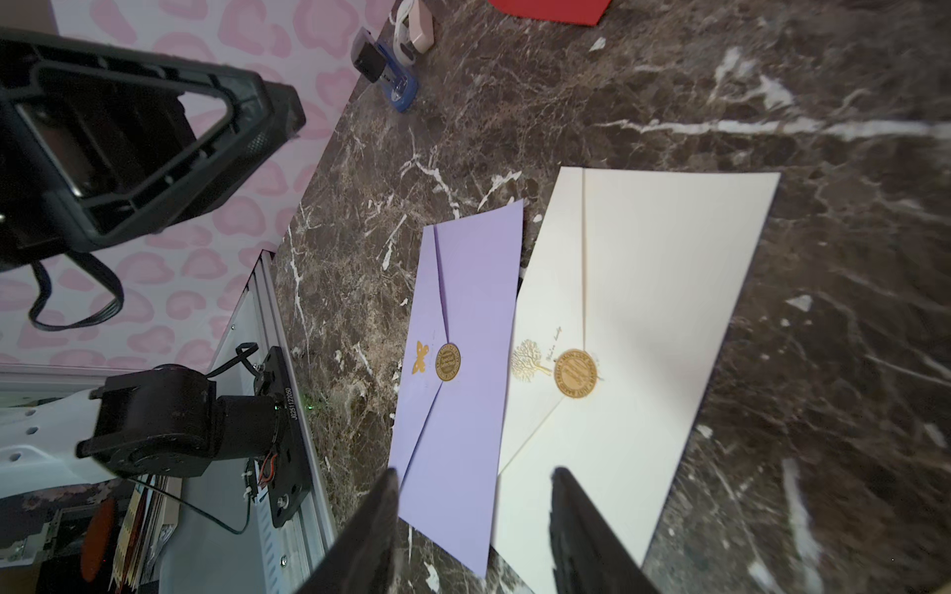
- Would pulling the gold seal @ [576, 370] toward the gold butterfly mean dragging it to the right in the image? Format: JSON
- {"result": "no"}
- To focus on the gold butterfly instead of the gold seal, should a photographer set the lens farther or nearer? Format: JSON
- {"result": "farther"}
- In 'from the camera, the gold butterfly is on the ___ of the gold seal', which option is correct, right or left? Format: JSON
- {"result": "left"}
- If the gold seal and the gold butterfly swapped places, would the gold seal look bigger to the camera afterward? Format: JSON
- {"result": "no"}
